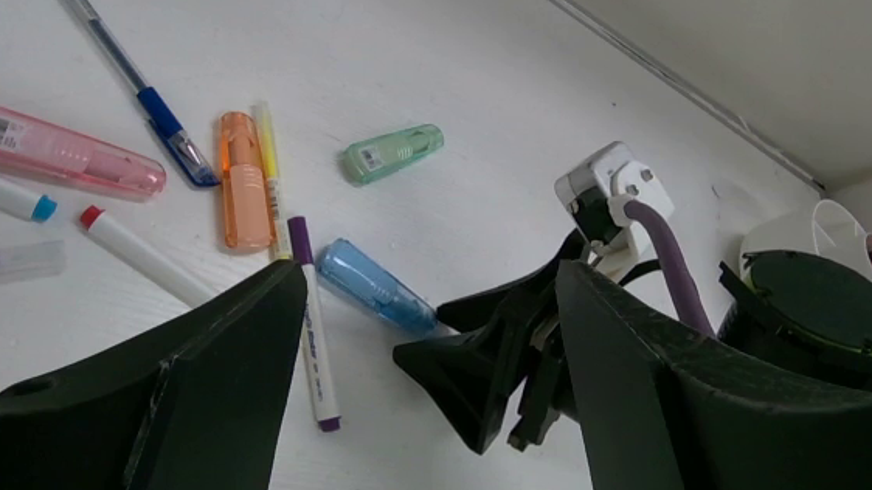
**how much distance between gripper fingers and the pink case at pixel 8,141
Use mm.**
243 mm

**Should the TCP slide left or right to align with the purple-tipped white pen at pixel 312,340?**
left

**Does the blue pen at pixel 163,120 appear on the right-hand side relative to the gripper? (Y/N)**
N

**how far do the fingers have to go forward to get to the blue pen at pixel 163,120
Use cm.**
16 cm

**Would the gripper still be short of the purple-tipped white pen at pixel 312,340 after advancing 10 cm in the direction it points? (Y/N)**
N

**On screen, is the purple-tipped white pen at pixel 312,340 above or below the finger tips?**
below

